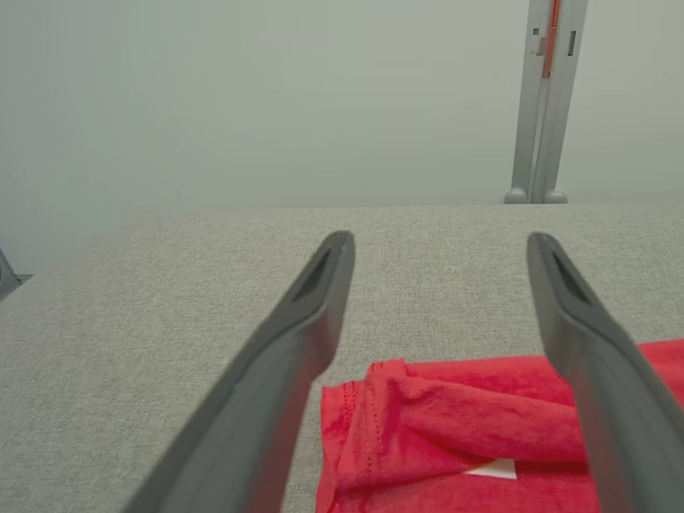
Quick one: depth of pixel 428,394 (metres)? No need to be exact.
0.19m
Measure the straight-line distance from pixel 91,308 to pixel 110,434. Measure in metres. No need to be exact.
0.13m
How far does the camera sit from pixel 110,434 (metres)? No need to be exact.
0.26m
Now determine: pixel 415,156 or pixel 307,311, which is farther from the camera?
Pixel 415,156
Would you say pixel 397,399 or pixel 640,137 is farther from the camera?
Pixel 640,137
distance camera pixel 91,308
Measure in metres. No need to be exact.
0.36m
